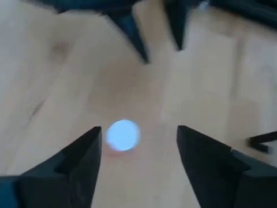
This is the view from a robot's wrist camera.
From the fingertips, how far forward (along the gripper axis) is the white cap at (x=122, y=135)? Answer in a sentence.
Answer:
It's 0.043 meters.
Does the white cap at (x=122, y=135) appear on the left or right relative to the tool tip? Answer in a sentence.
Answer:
I'm going with left.
